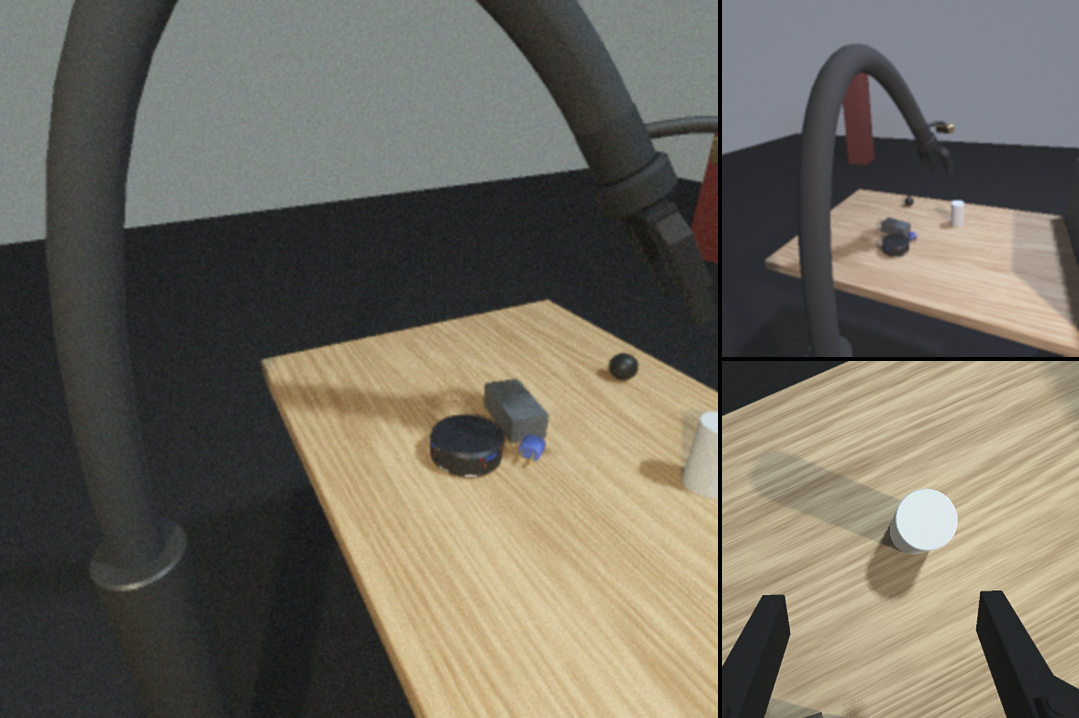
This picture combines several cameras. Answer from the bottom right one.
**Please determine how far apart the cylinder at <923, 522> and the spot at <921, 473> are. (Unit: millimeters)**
About 100 mm.

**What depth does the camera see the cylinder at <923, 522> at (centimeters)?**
About 24.8 cm.

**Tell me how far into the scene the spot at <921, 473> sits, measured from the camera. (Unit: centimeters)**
About 33.5 cm.

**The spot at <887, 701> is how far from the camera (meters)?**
About 0.319 m.

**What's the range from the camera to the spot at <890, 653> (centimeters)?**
About 32.1 cm.

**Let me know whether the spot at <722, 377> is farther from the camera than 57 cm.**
Yes.

